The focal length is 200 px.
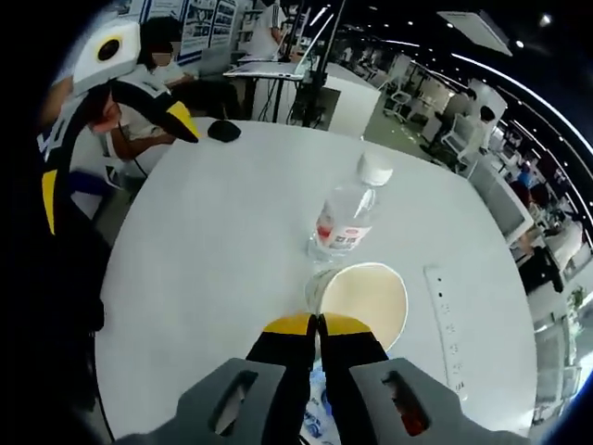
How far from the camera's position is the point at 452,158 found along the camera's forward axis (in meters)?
2.16

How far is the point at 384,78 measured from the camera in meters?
3.48

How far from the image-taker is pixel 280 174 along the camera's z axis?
1.307ft

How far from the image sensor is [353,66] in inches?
145.72

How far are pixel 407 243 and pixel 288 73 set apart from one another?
0.60 m

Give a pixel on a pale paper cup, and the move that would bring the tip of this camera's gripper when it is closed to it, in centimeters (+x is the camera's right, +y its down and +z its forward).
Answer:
(364, 296), offset (2.5, -0.7, 0.2)

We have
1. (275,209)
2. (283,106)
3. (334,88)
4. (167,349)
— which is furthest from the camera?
(283,106)

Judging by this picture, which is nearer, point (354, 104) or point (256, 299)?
point (256, 299)

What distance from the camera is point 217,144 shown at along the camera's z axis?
0.41 metres

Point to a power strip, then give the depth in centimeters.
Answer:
[442,324], 27.7 centimeters

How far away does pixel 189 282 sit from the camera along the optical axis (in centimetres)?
22.8

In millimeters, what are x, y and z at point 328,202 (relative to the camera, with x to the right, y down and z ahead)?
(18, -27, 220)

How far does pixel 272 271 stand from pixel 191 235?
5.65 inches

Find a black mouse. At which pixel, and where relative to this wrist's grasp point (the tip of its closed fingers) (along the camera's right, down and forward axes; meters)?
(224, 130), offset (-0.237, -0.303, 0.298)

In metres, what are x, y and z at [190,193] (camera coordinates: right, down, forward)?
(-0.227, -0.062, 0.312)

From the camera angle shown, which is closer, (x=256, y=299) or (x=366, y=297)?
(x=366, y=297)

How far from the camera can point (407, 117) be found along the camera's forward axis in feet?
12.84

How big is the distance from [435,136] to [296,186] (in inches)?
137.23

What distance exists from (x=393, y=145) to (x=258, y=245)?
2.84m

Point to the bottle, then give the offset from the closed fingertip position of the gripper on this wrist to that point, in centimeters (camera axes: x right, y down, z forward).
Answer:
[347, 220], offset (2.5, -6.2, 7.6)

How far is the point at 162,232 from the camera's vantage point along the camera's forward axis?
0.25 m
